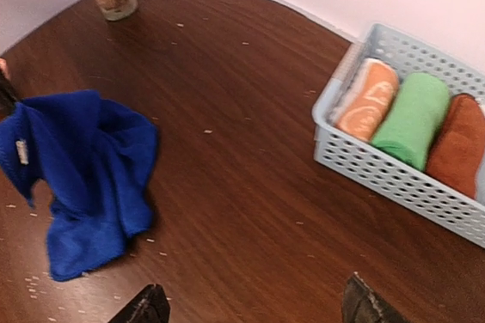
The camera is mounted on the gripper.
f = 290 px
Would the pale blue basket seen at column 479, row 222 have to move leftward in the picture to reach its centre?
yes
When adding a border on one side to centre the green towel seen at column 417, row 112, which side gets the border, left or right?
right
